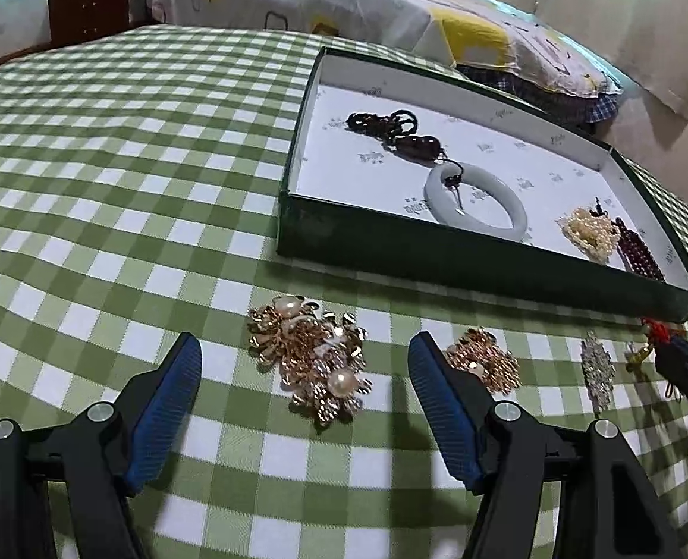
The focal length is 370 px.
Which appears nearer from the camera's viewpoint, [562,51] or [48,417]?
[48,417]

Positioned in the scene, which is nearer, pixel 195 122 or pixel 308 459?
pixel 308 459

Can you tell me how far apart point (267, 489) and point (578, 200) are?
31.1cm

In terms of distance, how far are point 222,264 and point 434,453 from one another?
0.370 feet

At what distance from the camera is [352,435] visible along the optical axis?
0.386 ft

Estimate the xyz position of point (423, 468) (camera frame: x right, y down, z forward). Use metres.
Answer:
(0.029, 0.066, 0.115)

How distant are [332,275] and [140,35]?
39.3cm

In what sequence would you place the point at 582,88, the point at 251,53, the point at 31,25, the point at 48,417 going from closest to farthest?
1. the point at 48,417
2. the point at 251,53
3. the point at 582,88
4. the point at 31,25

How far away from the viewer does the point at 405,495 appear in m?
0.107

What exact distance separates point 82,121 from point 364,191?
7.97 inches

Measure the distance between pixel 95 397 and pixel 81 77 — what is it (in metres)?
0.301

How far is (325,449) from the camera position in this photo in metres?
0.112

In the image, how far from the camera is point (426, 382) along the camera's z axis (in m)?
0.103

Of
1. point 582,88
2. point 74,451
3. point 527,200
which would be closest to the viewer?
point 74,451

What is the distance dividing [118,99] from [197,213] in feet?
0.502

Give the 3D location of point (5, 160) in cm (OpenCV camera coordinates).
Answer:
(-21.8, -7.2, 15.1)

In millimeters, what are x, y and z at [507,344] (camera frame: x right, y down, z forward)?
(76, 31, 157)

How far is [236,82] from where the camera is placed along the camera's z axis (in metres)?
0.261

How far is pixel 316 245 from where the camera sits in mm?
151

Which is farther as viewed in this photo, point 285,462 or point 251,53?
point 251,53

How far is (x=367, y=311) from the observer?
15.1 centimetres

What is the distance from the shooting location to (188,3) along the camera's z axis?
0.956 meters

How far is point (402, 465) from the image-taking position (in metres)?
0.114
